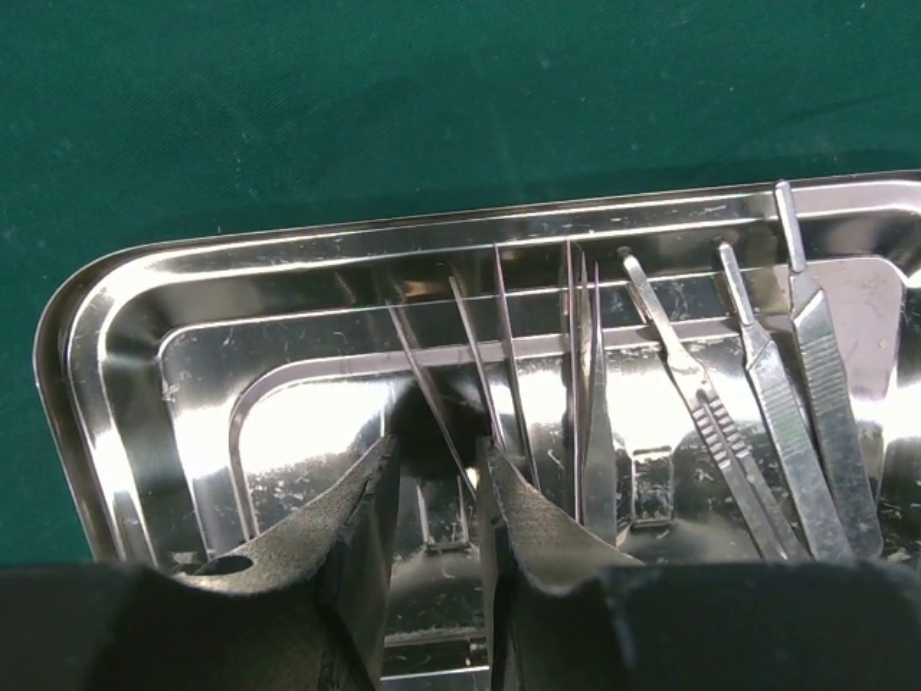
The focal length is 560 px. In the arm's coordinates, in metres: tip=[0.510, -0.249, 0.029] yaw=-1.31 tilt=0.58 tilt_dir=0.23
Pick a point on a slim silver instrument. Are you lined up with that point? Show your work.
Slim silver instrument: pixel (423, 382)
Where the gripper would land: (439, 433)
Gap right in the image ~ -0.004 m
Gap up in the image ~ 0.015 m
Image right, in the arm's axes = (cos(yaw), sin(yaw)) = (cos(-1.31), sin(-1.31)) = (0.258, -0.966)
Image up, in the arm's axes = (-sin(yaw), cos(yaw)) = (0.966, 0.258)
Move = gap right * image right + gap up * image up = -0.004 * (0.258, -0.966) + 0.015 * (0.966, 0.258) = (0.013, 0.008) m
Goal = tip + move = (0.510, -0.249) + (0.013, 0.008) = (0.523, -0.241) m
Length of the move = sqrt(0.013**2 + 0.008**2) = 0.015 m
Lined up (within 0.02 m)? 0.015 < 0.02, so yes
